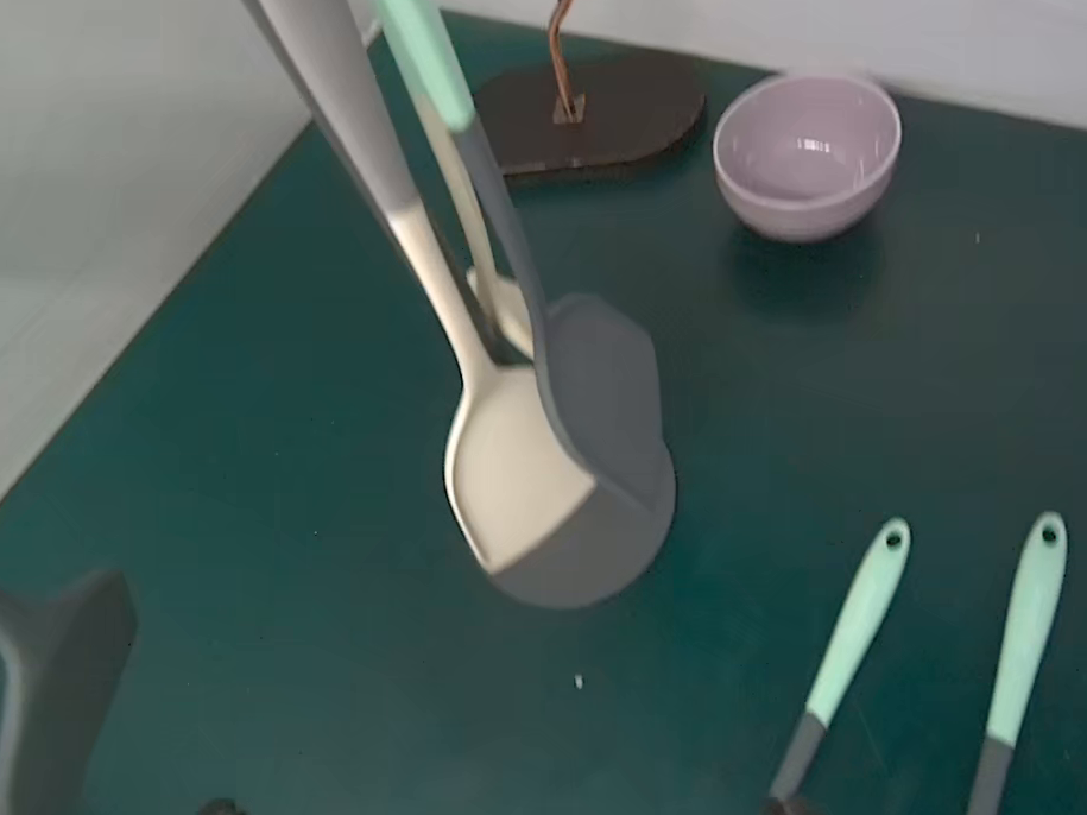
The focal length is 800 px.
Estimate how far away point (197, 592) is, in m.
0.573
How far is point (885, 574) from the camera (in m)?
0.444
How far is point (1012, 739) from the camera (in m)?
0.389
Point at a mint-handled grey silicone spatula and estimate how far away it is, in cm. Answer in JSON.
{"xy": [88, 618], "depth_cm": 28.8}
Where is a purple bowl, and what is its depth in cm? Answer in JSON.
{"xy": [809, 132], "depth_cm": 57.0}
